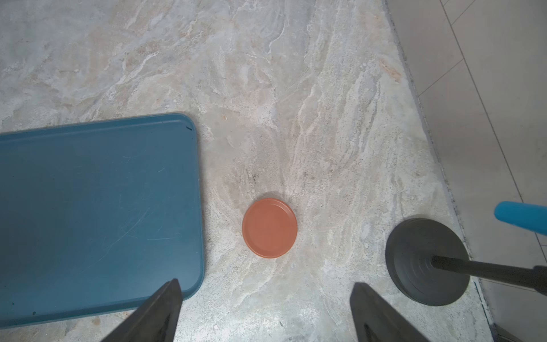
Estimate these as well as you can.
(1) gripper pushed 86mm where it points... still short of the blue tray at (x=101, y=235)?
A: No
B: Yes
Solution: B
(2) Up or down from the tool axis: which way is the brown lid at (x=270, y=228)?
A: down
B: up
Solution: A
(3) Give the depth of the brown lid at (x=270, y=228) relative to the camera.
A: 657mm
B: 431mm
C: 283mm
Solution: C
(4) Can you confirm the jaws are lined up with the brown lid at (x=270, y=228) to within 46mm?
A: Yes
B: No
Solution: B
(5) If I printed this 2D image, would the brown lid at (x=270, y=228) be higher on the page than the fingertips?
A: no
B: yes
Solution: B
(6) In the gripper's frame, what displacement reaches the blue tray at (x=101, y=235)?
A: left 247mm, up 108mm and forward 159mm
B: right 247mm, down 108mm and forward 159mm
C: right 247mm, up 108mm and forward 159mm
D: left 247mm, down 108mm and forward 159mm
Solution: D
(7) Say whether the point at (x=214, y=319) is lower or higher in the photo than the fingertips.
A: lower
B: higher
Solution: A
